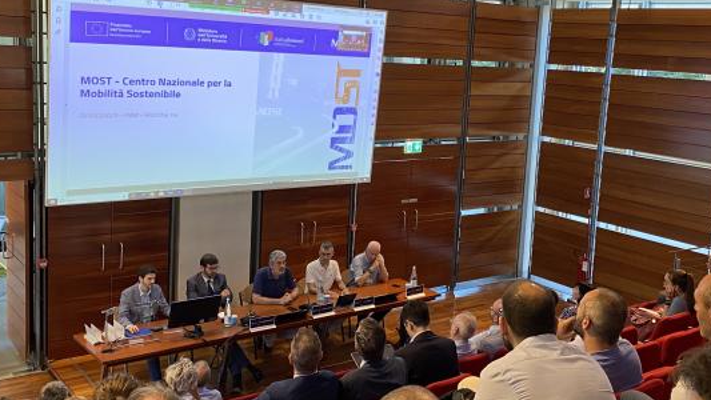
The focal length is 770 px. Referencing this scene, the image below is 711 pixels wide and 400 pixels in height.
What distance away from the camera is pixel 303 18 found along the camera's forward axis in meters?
7.93

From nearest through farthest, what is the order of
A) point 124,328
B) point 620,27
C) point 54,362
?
point 124,328 → point 54,362 → point 620,27

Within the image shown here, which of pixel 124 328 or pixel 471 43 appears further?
pixel 471 43

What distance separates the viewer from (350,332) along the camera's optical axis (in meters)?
8.45

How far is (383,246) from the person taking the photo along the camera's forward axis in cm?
959

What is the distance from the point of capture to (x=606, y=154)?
378 inches

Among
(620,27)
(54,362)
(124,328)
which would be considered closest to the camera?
(124,328)

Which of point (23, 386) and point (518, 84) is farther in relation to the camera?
point (518, 84)

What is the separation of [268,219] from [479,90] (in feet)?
11.0

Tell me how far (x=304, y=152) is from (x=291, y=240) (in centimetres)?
106

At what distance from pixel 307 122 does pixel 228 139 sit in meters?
0.92

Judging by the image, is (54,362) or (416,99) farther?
(416,99)

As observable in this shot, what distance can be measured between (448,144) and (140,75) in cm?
425

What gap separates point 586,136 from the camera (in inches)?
385

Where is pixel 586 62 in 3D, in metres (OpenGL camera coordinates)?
(2.99, 1.79, -9.69)

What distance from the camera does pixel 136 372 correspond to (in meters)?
7.35

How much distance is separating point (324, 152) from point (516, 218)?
352 cm

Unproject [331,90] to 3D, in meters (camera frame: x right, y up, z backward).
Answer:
(-0.26, 1.20, -8.37)

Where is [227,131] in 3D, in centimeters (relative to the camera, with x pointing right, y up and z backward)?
(-128, 70, -781)

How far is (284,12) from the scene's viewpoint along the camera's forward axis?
7788mm

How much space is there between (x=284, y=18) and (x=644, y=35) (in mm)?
4368

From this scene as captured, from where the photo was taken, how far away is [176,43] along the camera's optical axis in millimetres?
7218

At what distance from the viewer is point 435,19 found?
934 centimetres
